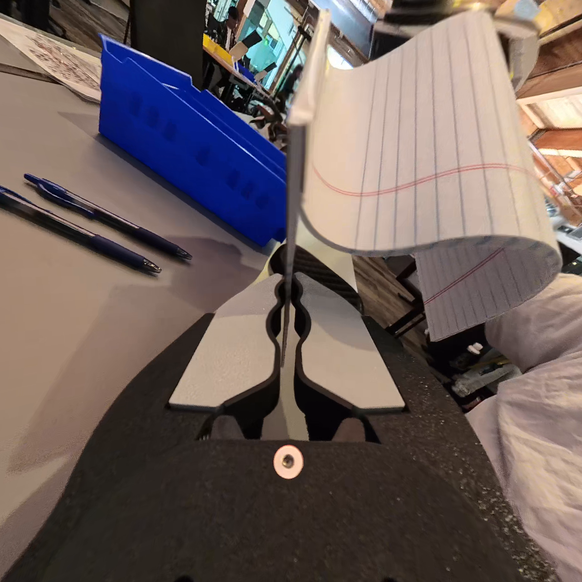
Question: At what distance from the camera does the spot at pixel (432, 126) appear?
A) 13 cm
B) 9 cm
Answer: B)

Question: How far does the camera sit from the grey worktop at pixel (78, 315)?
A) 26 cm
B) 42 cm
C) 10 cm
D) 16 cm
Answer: D)

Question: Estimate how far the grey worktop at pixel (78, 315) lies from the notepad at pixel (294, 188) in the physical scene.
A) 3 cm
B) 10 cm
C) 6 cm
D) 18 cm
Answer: D)

